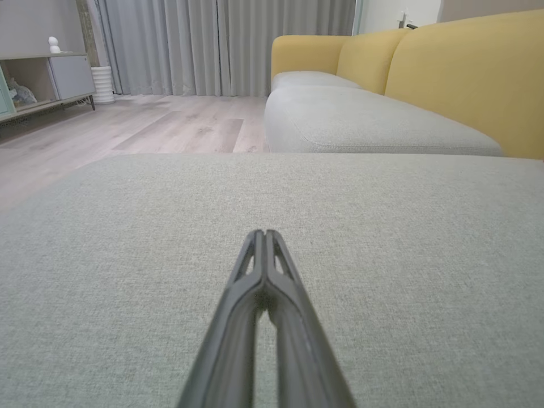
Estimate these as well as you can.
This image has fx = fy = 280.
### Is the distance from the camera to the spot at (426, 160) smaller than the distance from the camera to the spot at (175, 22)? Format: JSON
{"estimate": true}

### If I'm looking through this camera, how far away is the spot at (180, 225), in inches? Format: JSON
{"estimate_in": 10.1}

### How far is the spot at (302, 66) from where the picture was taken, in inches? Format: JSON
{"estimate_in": 105.5}

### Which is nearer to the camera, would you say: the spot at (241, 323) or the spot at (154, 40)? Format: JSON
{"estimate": "spot at (241, 323)"}

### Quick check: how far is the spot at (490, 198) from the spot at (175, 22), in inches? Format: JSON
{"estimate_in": 150.6}

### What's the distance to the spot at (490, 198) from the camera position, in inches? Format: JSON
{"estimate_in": 12.3}

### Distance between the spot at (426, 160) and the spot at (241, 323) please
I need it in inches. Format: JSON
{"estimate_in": 17.9}

